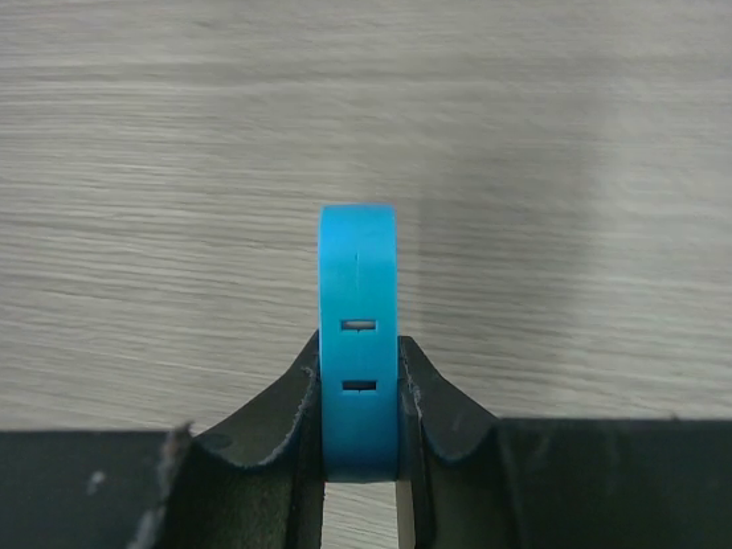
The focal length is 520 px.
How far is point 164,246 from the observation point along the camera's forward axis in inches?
8.70

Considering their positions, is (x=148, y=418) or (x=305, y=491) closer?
(x=305, y=491)

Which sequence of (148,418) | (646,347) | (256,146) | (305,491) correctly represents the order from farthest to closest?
1. (148,418)
2. (256,146)
3. (646,347)
4. (305,491)

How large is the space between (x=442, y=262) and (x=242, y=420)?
0.382 ft

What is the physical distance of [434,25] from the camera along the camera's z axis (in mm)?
183

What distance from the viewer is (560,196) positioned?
0.176 metres

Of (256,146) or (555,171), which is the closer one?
(555,171)

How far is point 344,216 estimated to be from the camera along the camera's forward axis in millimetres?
119

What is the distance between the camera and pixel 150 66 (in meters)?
0.215

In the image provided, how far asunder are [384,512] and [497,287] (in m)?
0.101

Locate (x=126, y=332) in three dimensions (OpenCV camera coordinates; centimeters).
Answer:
(-10.6, 2.6, 23.0)

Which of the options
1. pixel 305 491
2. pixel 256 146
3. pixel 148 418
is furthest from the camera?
pixel 148 418

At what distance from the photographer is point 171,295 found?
22.2 centimetres

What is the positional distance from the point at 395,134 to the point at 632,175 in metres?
0.082

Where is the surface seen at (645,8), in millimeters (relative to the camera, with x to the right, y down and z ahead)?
(89, -85, 164)

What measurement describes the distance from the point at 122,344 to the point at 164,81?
0.114 meters

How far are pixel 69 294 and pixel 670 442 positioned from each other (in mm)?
256

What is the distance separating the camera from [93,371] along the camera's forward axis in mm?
238

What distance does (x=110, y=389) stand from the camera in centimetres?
23.6

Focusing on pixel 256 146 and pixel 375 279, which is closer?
pixel 375 279

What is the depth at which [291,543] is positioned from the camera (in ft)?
0.258

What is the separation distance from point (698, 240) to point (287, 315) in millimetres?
148

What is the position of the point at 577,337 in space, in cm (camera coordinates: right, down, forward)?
(7.4, 2.2, 17.9)
